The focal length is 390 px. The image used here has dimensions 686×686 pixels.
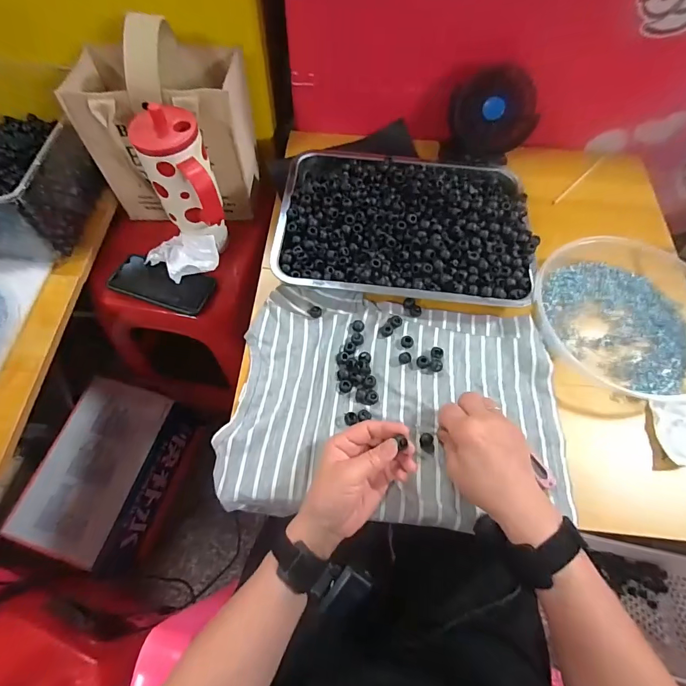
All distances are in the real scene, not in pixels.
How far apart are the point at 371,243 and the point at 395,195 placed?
0.09 m

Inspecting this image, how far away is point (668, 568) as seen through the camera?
0.86 meters

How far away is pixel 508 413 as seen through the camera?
471mm

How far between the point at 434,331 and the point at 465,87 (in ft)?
1.16

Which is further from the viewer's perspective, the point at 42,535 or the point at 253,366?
the point at 42,535

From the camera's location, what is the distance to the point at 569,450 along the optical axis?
0.60 m

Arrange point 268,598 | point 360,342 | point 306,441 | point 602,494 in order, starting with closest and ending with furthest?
point 268,598 → point 306,441 → point 360,342 → point 602,494

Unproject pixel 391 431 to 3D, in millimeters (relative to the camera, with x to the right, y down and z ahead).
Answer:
(48, 89, 399)

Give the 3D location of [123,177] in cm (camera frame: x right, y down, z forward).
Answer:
(-35.1, -26.4, 60.8)

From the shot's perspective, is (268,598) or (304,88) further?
(304,88)

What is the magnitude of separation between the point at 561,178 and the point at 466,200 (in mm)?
234

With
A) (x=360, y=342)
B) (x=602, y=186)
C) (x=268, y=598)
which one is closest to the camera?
(x=268, y=598)

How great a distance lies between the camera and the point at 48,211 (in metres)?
0.57

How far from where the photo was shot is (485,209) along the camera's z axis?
525 millimetres

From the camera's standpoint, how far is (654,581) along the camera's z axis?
86.5 cm

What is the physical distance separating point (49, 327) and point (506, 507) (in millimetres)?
626

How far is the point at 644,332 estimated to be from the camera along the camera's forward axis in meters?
0.52

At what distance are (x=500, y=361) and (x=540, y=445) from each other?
10.6cm

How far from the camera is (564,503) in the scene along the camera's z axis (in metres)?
0.43

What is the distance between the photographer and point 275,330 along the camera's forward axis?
0.51m

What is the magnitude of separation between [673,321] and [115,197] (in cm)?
85.5

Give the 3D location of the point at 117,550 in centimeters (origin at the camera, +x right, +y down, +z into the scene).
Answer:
(-43.4, 39.8, 73.2)

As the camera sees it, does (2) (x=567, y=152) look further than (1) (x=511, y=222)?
Yes
